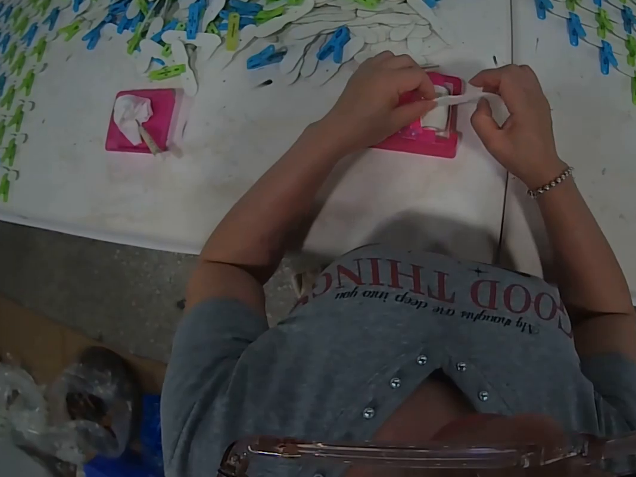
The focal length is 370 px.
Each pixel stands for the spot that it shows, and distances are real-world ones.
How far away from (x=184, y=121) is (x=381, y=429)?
0.446 metres

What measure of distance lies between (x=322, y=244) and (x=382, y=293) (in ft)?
0.607

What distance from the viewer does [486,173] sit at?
16.30 inches

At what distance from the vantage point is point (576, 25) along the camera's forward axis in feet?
1.131

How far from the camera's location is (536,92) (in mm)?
289

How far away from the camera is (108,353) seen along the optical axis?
1.368 metres

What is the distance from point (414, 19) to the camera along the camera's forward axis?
0.406m

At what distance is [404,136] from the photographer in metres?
0.397

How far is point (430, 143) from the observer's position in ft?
1.290

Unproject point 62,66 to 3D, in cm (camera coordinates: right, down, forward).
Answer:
(-49.9, -31.7, 51.4)

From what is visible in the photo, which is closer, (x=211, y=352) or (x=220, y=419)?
(x=220, y=419)

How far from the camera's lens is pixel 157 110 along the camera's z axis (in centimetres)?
46.6

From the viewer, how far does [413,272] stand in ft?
0.908

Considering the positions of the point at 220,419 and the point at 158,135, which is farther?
the point at 158,135

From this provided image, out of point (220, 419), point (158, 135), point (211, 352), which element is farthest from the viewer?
point (158, 135)

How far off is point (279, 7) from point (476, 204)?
14.36 inches

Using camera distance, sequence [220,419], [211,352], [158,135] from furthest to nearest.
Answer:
[158,135] > [211,352] > [220,419]

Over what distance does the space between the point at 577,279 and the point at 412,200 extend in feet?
0.695

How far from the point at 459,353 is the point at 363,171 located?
0.867ft

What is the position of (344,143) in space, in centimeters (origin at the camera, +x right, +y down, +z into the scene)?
(2.4, -9.1, 34.3)

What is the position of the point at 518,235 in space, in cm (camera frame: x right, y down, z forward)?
(24.0, -0.4, 39.5)

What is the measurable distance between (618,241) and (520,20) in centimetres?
33.7
